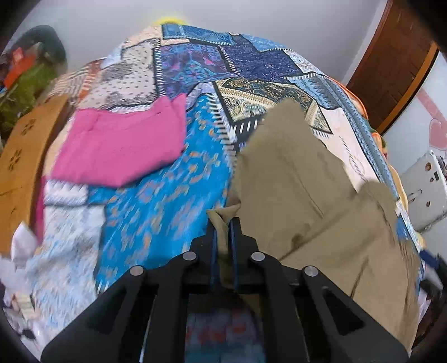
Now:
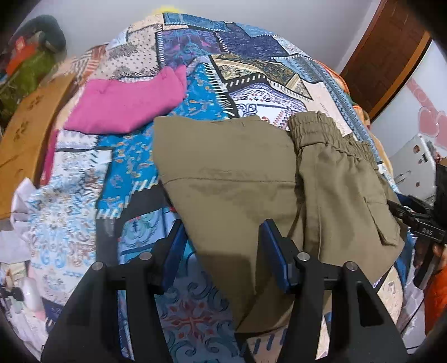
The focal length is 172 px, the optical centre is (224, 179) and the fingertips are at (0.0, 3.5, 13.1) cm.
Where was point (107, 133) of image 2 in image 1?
[98, 185]
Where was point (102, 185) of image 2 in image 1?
[98, 253]
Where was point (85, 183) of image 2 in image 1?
[78, 250]
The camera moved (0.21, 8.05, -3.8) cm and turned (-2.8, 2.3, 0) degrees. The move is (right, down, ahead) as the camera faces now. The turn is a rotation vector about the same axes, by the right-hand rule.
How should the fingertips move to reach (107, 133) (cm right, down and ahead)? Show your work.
In image 1: (98, 185)
Lens distortion: too large to triangulate
Depth by eye ~ 24.4 cm
Right of the camera ~ -20.6 cm
Down from the camera ~ -8.1 cm
From the fingertips = (right, down, depth) - fingertips = (-20.6, -8.1, 24.4) - (0.0, 3.5, 13.1) = (-20.6, -11.6, 11.3) cm
Between the fingers? no
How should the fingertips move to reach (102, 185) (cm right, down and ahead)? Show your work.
In image 1: (98, 253)
Lens distortion: too large to triangulate
Depth by eye ~ 20.0 cm
Right of the camera ~ -17.3 cm
Down from the camera ~ 0.9 cm
From the fingertips = (right, down, depth) - fingertips = (-17.3, 0.9, 20.0) - (0.0, 3.5, 13.1) = (-17.3, -2.6, 6.9) cm
Between the fingers? no
